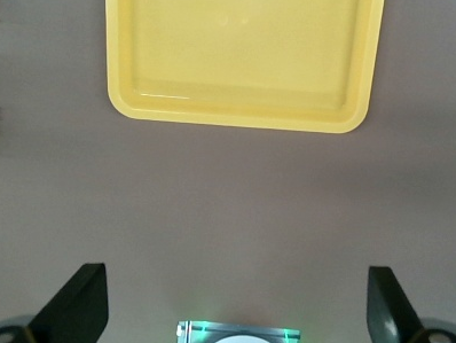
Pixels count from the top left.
**Question:** I'd like the distance from the camera to the tray @ (x=244, y=7). Reply in plain English.
**Answer:** About 56.2 cm.

**Question:** Teleop question: on the wrist feed, do I drive up or down to aim at the tray @ (x=244, y=7)? Reply in plain English.
**Answer:** Up, in its own frame.

